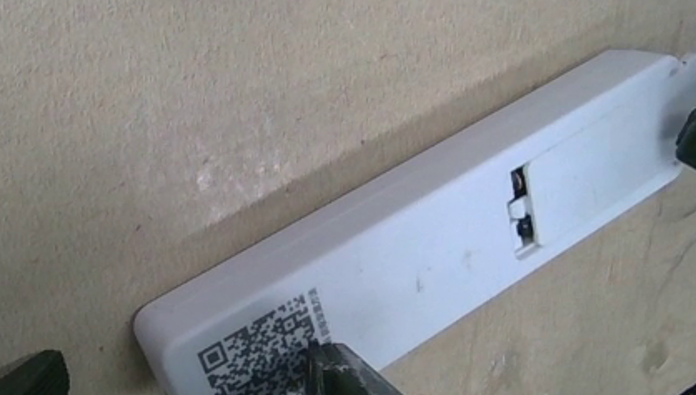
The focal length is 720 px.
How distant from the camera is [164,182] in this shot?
5.72 inches

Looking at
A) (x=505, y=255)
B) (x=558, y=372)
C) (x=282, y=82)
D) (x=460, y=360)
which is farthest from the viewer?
(x=558, y=372)

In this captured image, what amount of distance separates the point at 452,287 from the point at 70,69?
0.096 m

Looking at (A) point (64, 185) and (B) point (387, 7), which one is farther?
(B) point (387, 7)

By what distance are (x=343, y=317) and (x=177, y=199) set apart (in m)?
0.043

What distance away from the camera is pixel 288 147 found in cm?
16.1

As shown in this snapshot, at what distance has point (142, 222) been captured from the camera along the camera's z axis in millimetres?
145

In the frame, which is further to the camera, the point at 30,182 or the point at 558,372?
the point at 558,372

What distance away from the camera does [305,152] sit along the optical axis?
164 mm

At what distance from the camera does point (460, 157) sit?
0.172 meters

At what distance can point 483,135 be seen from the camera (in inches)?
7.02

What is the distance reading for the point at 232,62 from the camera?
0.148 metres

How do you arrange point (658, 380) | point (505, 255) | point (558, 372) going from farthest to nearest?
point (658, 380) > point (558, 372) > point (505, 255)

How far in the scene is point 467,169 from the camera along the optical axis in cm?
16.6

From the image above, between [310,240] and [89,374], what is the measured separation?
0.183 feet

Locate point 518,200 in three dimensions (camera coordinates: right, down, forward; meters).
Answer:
(0.039, 0.001, 0.177)

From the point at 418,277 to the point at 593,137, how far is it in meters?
0.057

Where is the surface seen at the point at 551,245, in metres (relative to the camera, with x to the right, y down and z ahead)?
(0.049, 0.012, 0.185)

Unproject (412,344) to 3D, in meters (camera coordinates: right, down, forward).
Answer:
(0.014, 0.034, 0.167)

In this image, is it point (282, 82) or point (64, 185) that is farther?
point (282, 82)

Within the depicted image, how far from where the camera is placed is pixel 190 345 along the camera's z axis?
135 millimetres

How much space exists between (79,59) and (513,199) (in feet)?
0.337
